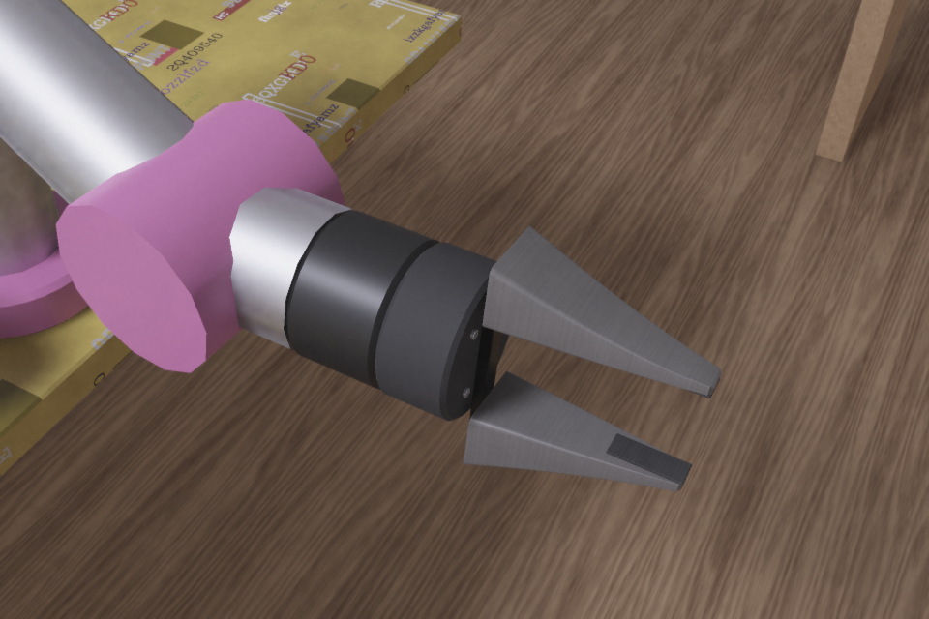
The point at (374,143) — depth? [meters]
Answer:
2.143 m
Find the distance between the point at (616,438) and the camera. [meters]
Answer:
0.477 m
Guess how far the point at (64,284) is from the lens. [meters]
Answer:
0.700 m
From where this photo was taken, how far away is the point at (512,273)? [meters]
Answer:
0.433 m
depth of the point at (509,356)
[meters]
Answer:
1.731 m
